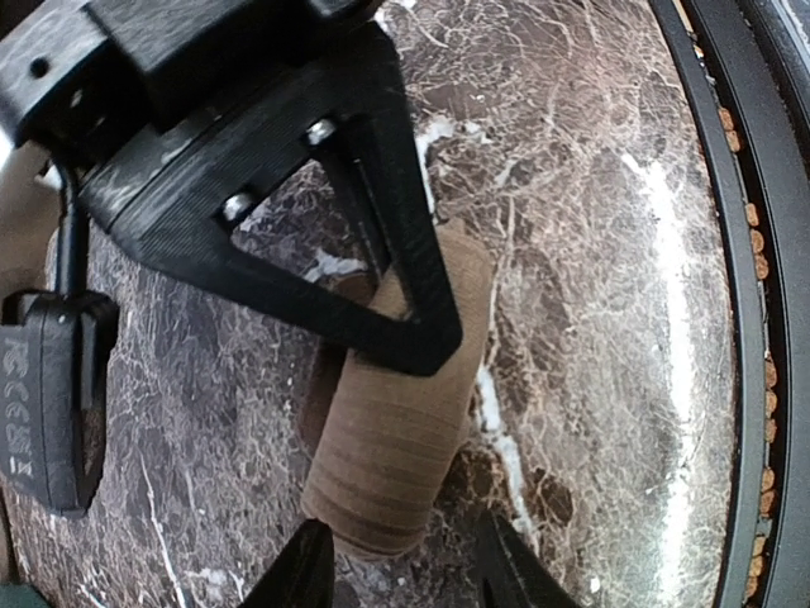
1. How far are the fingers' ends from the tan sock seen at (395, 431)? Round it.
The Euclidean distance from the gripper fingertips to the tan sock seen at (395, 431) is 1 inch.
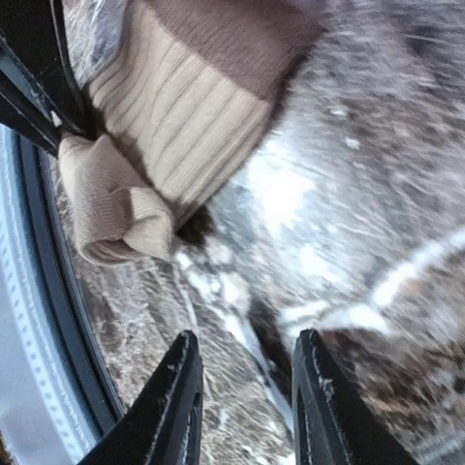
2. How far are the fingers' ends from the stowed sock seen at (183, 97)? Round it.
The Euclidean distance from the gripper fingertips to the stowed sock is 3 inches.
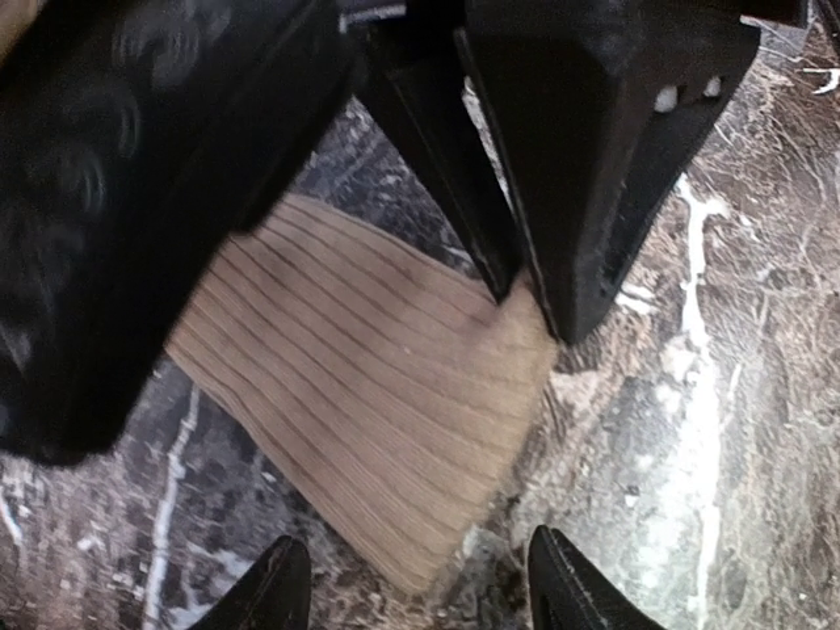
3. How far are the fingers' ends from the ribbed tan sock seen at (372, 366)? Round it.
The Euclidean distance from the gripper fingertips to the ribbed tan sock seen at (372, 366) is 2 inches.
